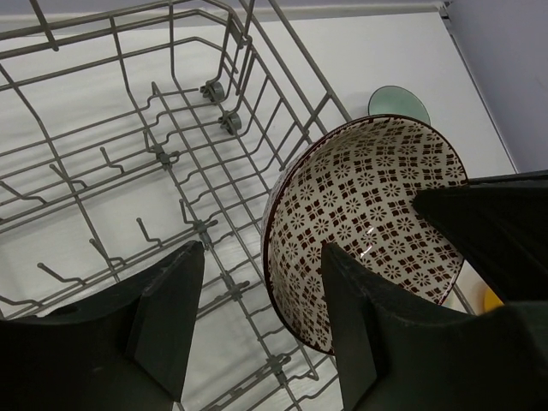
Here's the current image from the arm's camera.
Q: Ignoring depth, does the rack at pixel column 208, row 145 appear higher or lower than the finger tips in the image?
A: higher
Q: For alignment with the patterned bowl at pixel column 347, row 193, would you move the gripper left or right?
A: right
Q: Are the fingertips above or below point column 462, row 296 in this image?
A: above
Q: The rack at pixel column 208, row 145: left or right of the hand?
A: left
